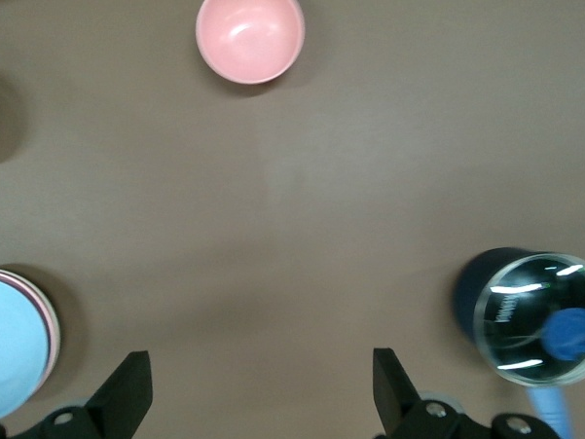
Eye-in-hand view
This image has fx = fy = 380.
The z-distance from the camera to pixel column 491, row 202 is 55 cm.
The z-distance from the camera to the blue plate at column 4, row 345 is 52 cm.
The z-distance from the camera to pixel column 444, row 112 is 54 cm.
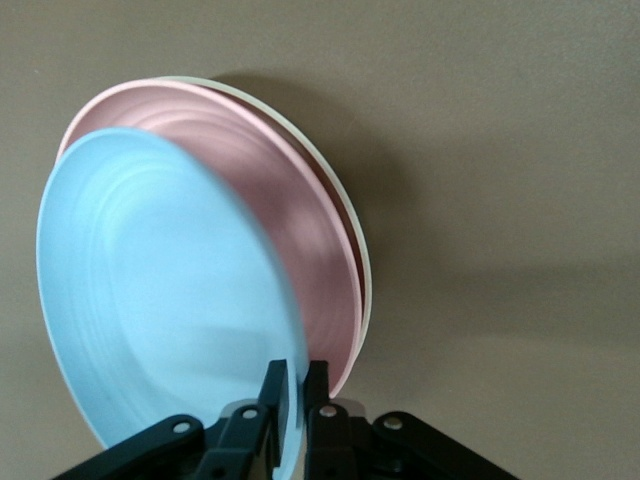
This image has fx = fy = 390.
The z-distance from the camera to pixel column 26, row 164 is 27 cm.
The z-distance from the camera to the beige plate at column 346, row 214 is 17 cm.
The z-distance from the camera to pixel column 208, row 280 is 19 cm.
